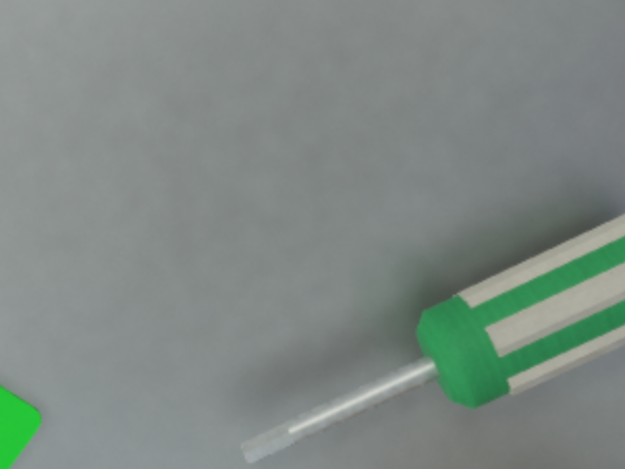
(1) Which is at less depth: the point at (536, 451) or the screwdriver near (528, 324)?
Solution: the screwdriver near (528, 324)
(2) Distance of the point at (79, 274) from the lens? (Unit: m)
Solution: 0.165 metres
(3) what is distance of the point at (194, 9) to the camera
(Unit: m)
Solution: 0.159 metres
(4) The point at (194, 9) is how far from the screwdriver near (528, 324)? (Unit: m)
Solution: 0.084 metres
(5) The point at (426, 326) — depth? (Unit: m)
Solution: 0.165 metres
